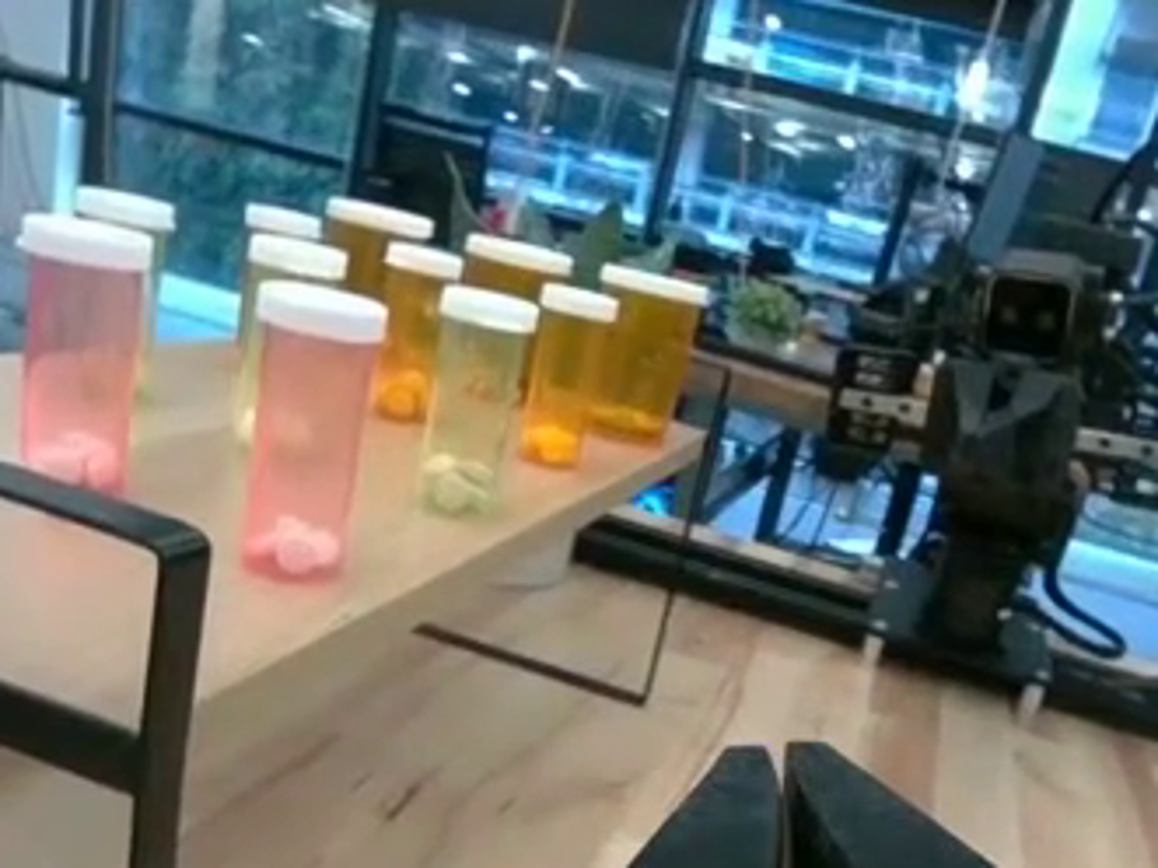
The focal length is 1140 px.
Which way, right or left, should the view swing so the shot moves off the pink bottle at (323, 327) and onto the red-pink bottle at (82, 302)?
left
With columns numbered from the left edge, is the column shift that would bring the red-pink bottle at (82, 302) to the centre negative or positive?
positive
